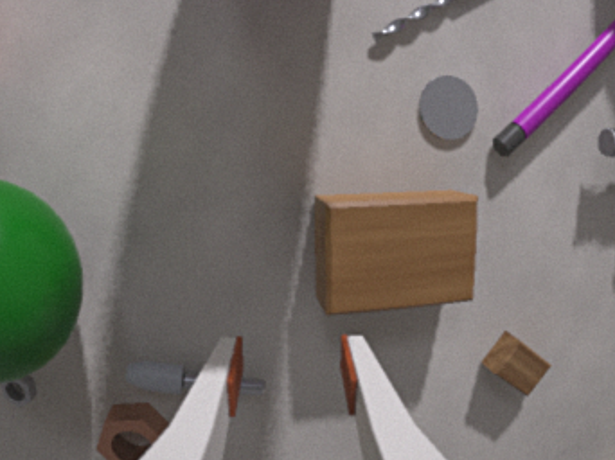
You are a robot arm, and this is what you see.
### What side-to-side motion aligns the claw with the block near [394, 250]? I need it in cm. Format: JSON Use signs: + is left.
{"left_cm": -3.2}

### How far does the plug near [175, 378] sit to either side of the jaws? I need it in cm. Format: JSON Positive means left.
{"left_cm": 4.1}

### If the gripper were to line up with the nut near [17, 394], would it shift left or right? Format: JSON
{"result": "left"}

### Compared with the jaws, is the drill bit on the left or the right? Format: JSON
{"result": "right"}

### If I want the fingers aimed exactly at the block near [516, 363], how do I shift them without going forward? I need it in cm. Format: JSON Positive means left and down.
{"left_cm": -9.0, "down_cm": 3.4}

